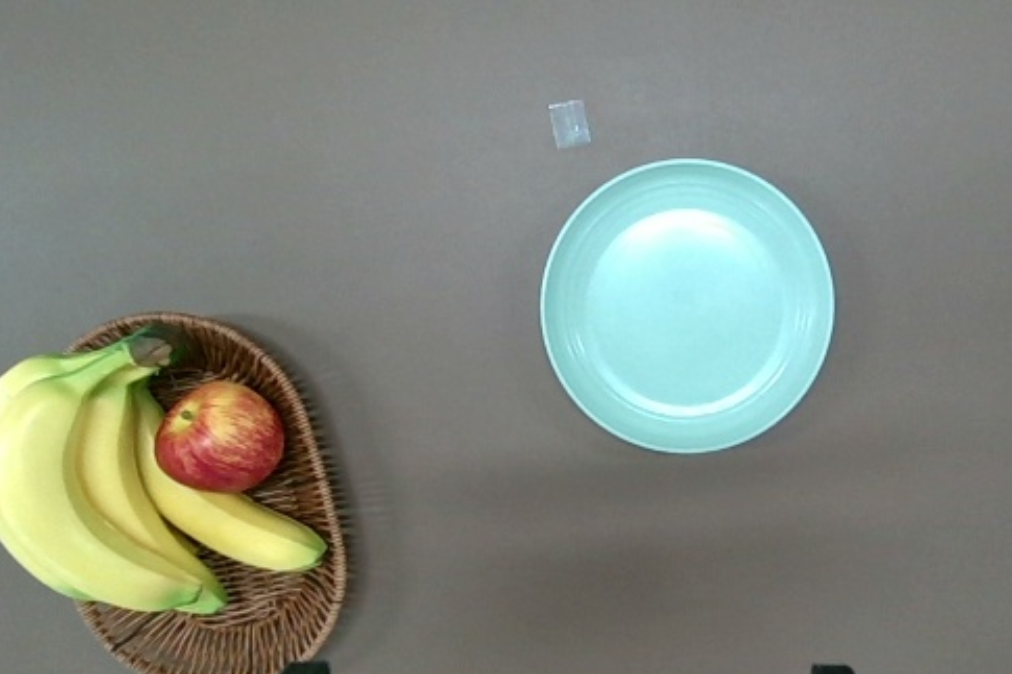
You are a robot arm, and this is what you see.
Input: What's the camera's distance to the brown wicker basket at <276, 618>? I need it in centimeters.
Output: 60.3
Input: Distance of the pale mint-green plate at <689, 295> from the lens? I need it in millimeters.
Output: 562
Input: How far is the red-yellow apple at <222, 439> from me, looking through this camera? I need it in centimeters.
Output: 52.9
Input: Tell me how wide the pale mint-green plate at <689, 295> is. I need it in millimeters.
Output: 196
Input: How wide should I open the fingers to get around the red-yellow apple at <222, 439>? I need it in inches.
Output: 3.0
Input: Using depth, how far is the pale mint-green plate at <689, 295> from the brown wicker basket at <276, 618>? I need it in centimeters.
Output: 39.0
